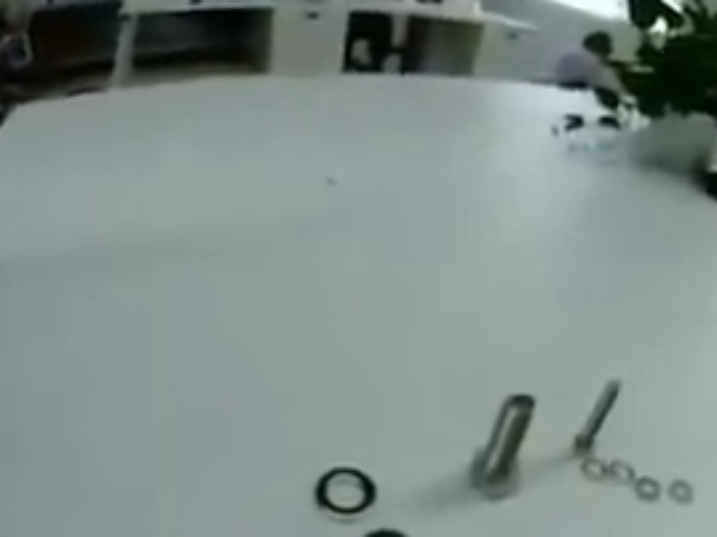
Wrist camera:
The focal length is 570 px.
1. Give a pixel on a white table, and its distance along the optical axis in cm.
(x=201, y=300), 45.9 cm
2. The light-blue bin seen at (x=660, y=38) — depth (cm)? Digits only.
no light-blue bin visible
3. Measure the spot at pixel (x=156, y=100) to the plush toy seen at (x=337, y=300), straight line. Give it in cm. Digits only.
plush toy not found
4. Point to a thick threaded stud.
(x=504, y=444)
